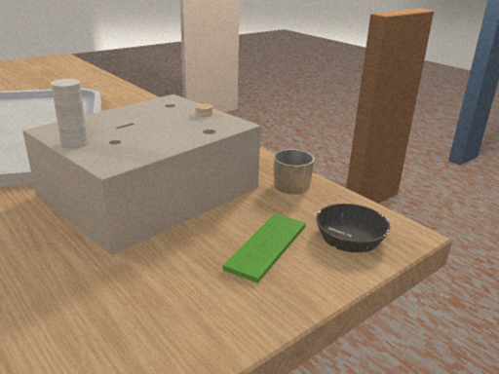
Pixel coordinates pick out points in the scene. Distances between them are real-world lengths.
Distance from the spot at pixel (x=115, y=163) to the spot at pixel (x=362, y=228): 22.0 centimetres
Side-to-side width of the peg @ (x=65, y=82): 2.2 centimetres
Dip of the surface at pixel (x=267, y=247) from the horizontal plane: 0 degrees
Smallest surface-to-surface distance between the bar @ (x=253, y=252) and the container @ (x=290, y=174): 4.9 centimetres
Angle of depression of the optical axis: 28 degrees
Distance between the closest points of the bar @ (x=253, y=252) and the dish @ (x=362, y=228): 1.2 centimetres
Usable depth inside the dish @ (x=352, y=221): 1.3 centimetres
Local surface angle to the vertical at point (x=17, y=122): 90 degrees
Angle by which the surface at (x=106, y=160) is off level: 0 degrees
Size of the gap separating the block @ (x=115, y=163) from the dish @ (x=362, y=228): 8.6 centimetres
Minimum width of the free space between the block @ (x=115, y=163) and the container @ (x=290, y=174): 1.5 centimetres
